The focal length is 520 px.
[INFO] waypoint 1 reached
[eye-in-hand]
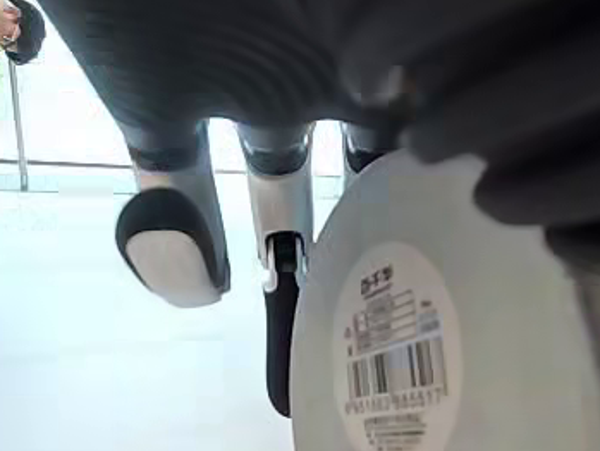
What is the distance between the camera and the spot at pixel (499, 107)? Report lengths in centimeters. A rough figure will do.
6

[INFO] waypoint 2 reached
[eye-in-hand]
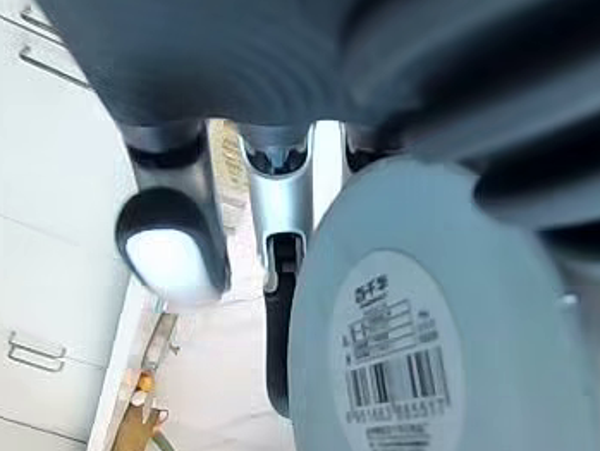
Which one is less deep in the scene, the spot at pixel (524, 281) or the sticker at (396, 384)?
spot at pixel (524, 281)

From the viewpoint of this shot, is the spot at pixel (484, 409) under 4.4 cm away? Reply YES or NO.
NO

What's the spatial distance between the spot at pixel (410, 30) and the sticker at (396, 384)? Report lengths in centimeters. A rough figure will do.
6

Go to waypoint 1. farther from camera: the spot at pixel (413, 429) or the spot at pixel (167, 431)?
spot at pixel (167, 431)

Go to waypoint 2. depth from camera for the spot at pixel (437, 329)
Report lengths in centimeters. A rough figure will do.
8

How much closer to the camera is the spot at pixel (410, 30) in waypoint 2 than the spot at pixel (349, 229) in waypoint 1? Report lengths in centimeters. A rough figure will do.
4

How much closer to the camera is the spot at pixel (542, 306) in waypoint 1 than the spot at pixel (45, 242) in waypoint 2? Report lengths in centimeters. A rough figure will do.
118

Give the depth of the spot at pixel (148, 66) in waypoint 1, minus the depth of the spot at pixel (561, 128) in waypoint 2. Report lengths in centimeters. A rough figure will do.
3

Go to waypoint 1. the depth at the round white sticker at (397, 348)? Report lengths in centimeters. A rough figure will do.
8

